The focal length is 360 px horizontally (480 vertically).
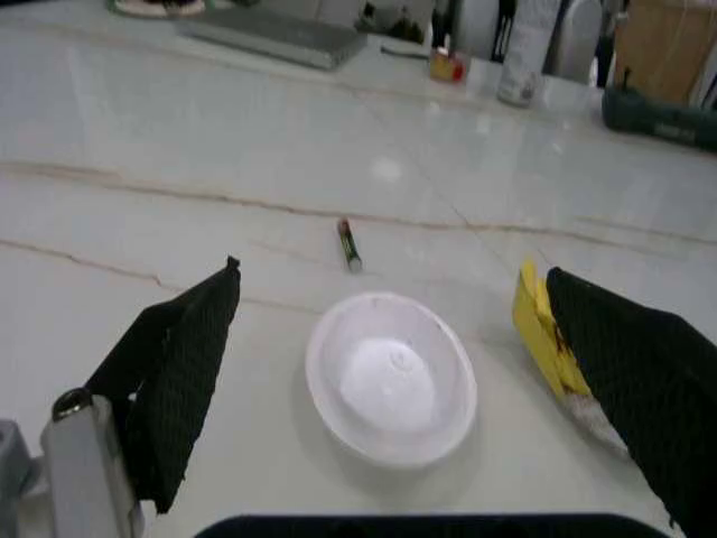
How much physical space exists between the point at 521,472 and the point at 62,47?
2.356 ft

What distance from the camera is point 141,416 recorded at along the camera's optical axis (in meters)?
0.07

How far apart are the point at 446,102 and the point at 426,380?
39.3 cm

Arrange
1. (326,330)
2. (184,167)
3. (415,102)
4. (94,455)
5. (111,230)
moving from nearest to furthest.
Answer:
(94,455)
(326,330)
(111,230)
(184,167)
(415,102)

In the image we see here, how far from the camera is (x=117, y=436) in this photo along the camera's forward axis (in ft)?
0.22

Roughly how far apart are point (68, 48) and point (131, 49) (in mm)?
86

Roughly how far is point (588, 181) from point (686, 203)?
9.8cm

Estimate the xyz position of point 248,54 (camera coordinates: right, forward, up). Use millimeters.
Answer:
(-167, 586, 264)

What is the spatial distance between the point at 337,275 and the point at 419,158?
181 mm

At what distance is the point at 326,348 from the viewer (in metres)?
0.21

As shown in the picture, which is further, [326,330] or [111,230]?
[111,230]

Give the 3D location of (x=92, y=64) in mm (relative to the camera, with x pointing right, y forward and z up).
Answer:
(-364, 508, 219)

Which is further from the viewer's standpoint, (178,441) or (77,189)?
(77,189)

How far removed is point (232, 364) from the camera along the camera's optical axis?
0.685 ft

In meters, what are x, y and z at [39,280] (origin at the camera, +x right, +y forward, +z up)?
(-0.207, 0.241, -0.004)

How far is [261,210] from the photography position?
30.9 cm

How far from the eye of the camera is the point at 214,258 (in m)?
0.27

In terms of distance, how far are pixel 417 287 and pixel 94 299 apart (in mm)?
215

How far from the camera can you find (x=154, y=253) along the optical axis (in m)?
0.26

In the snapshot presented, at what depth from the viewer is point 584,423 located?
193 mm

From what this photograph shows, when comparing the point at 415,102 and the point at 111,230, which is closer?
the point at 111,230

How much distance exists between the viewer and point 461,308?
25.0 cm

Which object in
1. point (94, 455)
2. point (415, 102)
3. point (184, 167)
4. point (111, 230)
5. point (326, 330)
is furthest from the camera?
point (415, 102)
